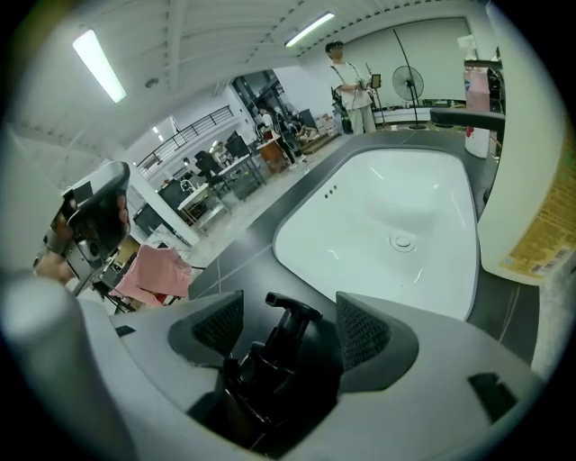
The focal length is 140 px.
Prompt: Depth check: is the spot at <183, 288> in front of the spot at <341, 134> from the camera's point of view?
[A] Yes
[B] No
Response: A

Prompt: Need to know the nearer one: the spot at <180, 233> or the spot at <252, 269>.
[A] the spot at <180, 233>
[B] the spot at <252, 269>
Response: B

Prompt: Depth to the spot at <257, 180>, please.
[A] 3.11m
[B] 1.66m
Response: A

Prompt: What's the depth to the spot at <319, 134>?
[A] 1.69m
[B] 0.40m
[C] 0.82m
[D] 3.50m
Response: D

